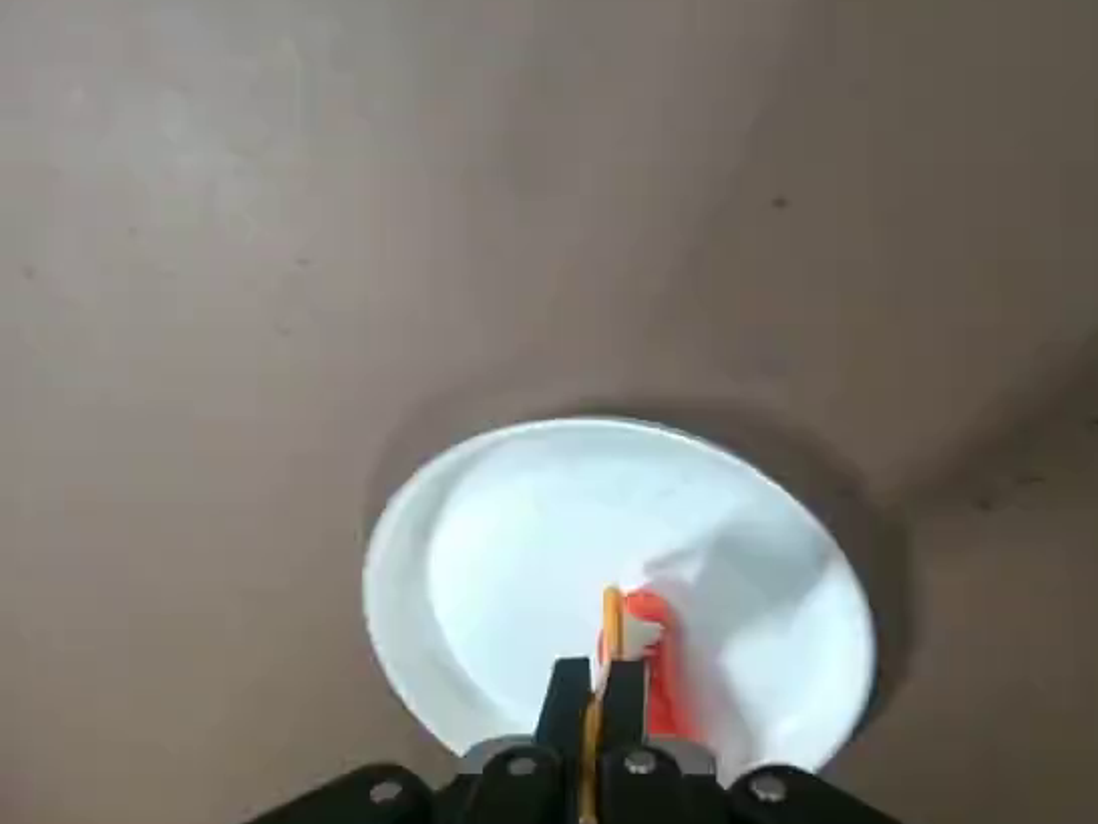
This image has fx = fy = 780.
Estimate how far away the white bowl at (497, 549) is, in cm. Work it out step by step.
Actual size ≈ 18.2 cm
Edges: (364, 567), (872, 621)
Size in pixels = √((872 − 364)² + (621 − 567)²) = 511 px
Depth = focal length × actual size ÷ size in pixels = 780 × 18.2 ÷ 511 = 27.8 cm
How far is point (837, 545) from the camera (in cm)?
25.4
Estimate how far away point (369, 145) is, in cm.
23.6
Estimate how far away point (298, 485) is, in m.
0.297
